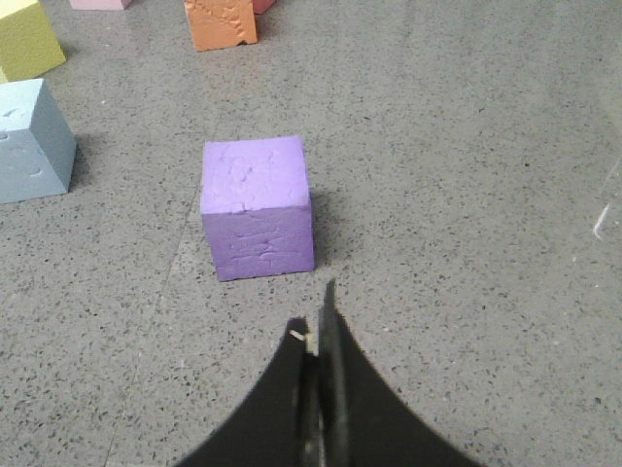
In terms of depth, which comes first from the camera: point [529, 443] or point [93, 306]? Point [529, 443].
For this image, is the purple cube at [258, 206] less than 50 centimetres away from the camera? Yes.
I need to know: is point [363, 69] nearer the camera than point [334, 160] is? No.
Determine whether point [526, 143] is positioned at a distance of less than 20 centimetres from the camera. No.
Which is further into the scene, point [20, 74] or point [456, 172]? Point [20, 74].
Any idea how far the purple cube at [258, 206] is from point [363, 69]? A rough figure will do. Say it as you would aloud. Twenty-five centimetres.
